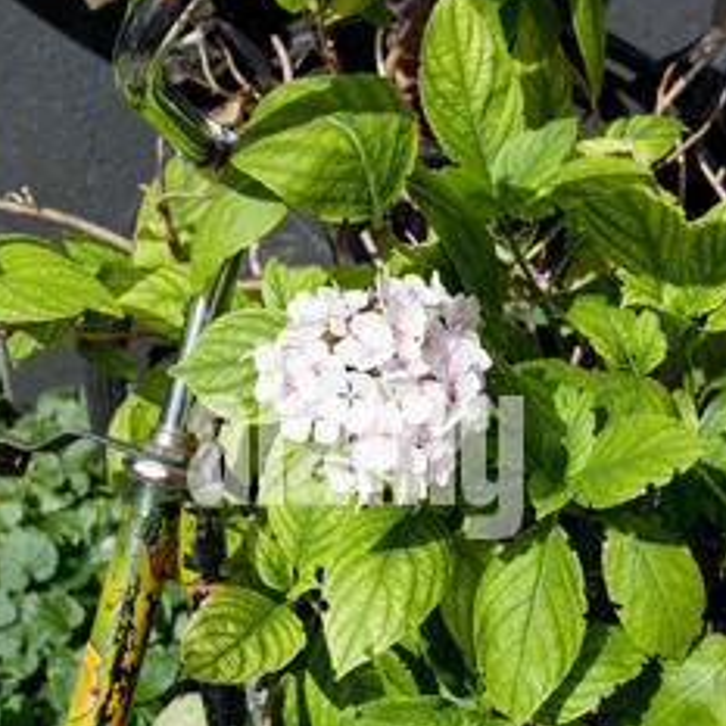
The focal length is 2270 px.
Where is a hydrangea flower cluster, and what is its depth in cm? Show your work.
Location: (378, 384)
Edge pixels: (278, 338), (481, 428)
Size in the image = sqrt((481 - 278)^2 + (428 - 338)^2) = 222 px
Real size ≈ 10.4 cm
Distance = focal length * real size / size in the image = 2270 * 10.4 / 222 = 106.3 cm
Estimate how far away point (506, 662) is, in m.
1.192
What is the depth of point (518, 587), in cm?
120.1
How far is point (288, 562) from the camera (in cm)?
128.5
